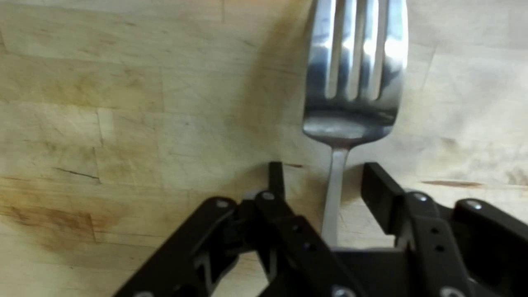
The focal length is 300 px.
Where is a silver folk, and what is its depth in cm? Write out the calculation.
Location: (349, 120)
Endpoints: (303, 118), (394, 124)
Apparent size = sqrt((394 - 303)**2 + (124 - 118)**2) = 91 px
Real size ~ 4.0 cm
Depth = focal length * real size / apparent size = 300 * 4.0 / 91 = 13.2 cm
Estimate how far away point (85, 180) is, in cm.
17.7
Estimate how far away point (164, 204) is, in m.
0.183
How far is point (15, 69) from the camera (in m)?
0.150
